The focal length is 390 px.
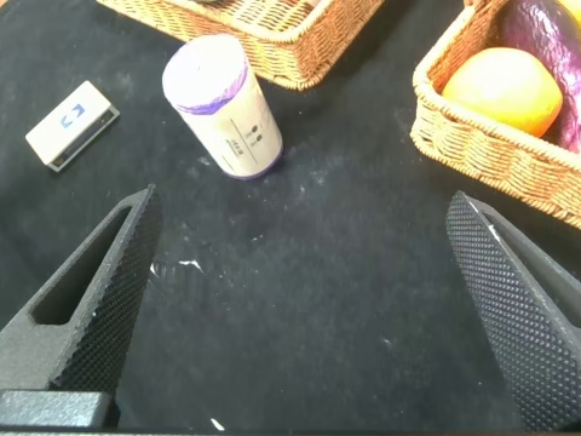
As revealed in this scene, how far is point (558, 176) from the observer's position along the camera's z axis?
0.252 meters

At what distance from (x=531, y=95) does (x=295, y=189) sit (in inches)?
7.20

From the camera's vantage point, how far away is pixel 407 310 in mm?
284

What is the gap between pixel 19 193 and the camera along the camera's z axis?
1.417 ft

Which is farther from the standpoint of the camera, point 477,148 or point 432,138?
point 432,138

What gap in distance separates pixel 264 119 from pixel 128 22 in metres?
0.329

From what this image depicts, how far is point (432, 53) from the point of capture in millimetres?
286

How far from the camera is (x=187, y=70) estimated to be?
0.907ft

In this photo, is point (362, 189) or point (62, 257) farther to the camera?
point (62, 257)

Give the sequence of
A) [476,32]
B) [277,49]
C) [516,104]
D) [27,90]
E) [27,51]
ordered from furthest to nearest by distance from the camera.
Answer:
[27,51] → [27,90] → [277,49] → [476,32] → [516,104]

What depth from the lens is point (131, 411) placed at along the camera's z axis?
0.303m

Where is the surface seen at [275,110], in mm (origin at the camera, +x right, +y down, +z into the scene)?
(-15, -105, 389)

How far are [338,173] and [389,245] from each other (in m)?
0.078

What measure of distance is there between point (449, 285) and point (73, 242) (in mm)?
349

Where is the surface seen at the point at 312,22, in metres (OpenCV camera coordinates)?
(0.019, -0.165, 0.334)

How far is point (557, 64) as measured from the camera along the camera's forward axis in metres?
0.284

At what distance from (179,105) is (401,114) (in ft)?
0.632

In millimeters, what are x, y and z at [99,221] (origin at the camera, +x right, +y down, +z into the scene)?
(-193, 3, 388)

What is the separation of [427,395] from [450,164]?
0.174 m

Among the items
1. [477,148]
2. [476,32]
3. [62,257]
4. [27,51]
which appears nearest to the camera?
[477,148]

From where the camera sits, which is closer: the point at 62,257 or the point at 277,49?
the point at 277,49

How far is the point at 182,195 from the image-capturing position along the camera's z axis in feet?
1.231

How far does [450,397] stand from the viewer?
0.255 metres
